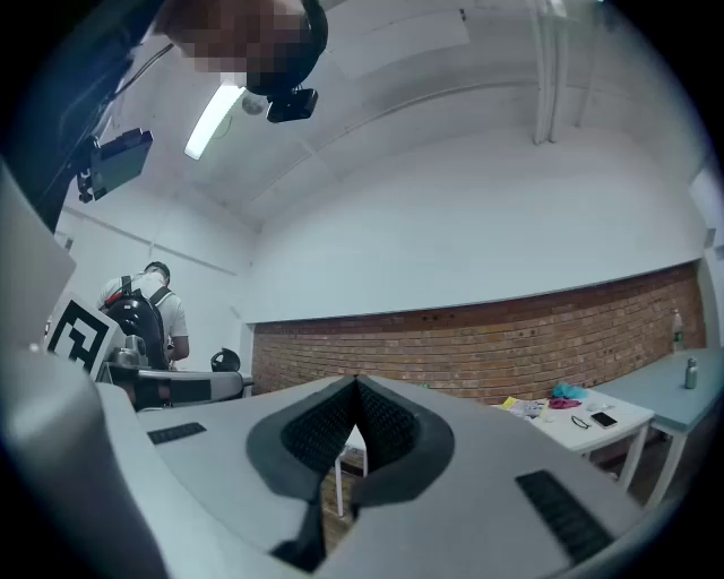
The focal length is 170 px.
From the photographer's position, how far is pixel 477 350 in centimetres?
93.2

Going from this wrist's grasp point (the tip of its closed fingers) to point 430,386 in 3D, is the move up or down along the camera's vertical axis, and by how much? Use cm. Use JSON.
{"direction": "down", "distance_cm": 57.4}

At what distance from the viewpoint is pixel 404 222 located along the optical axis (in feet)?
4.188

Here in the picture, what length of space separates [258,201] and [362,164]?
5.254ft

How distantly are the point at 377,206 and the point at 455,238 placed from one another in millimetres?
763

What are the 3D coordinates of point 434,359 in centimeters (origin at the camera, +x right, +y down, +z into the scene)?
(52.5, 44.5, 105.7)

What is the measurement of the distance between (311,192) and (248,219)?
1278 mm

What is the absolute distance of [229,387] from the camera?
130 millimetres

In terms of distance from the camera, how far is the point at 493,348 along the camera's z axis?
882 millimetres

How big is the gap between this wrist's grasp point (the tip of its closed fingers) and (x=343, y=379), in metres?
0.005

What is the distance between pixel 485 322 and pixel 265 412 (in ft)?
4.109

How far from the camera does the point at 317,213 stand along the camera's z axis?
6.189 feet

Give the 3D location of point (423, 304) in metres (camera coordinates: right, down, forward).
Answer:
(0.427, 0.073, 1.058)

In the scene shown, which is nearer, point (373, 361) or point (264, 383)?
point (373, 361)

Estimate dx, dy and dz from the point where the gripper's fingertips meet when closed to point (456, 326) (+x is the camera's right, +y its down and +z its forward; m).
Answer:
(0.671, 0.167, 0.935)

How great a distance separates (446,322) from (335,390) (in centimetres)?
117.8

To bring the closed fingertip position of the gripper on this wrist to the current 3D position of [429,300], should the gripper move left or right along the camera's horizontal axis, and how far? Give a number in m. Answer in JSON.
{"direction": "right", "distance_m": 0.468}

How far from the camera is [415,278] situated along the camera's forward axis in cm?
112.6

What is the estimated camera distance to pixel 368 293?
1283mm

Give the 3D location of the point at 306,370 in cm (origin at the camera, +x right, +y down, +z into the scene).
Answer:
(-51.1, 76.5, 157.4)

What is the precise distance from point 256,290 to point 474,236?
2495mm

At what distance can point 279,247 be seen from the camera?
6.910 feet

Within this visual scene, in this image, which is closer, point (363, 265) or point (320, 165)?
point (363, 265)

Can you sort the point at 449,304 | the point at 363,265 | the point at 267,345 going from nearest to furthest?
the point at 449,304 → the point at 363,265 → the point at 267,345

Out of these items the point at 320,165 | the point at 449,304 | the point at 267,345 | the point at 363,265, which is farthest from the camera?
the point at 267,345

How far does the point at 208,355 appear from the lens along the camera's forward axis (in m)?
1.614

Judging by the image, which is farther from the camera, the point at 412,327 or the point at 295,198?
the point at 295,198
